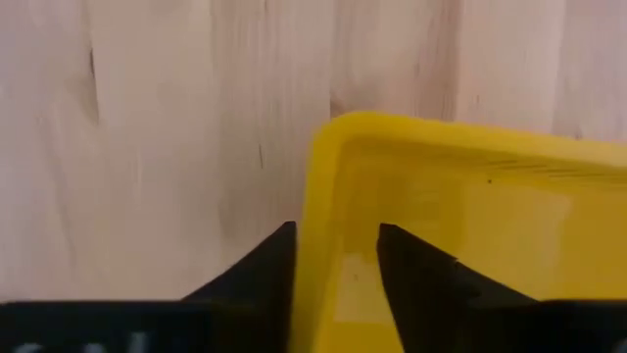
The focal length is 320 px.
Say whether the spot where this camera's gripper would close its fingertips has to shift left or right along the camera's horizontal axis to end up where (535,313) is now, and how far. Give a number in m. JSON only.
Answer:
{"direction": "right", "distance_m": 0.018}

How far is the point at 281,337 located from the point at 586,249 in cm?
13.4

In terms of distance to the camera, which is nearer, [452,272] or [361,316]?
[452,272]

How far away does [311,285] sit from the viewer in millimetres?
85

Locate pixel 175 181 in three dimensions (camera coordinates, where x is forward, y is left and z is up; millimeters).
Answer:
(128, 55, -2)

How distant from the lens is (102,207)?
12.8 cm

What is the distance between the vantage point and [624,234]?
132mm

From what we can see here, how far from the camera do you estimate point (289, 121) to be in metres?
0.13

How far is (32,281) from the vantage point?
5.19 inches

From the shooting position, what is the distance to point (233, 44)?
0.12 m

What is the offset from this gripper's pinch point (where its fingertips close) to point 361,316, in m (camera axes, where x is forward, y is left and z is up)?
(0.023, -0.010, -0.039)

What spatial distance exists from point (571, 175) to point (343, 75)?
9.6cm

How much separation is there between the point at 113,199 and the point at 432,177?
128mm

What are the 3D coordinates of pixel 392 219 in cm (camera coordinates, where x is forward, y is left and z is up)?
(12.8, -3.2, -1.7)

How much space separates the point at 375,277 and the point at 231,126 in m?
0.09

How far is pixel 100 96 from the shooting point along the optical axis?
122 mm

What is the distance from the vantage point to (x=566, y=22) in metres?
0.12

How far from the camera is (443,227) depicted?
0.13 meters

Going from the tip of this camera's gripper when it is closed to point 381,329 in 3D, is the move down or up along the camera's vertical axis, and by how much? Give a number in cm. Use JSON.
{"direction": "down", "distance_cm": 4.6}

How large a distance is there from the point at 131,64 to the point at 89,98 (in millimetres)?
21

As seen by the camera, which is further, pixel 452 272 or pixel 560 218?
pixel 560 218

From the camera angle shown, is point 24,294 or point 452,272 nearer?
point 452,272

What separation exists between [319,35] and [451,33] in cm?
5.1

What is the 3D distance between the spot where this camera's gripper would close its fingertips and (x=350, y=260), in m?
0.03

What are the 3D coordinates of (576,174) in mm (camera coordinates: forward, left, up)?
(120, -101, 1)
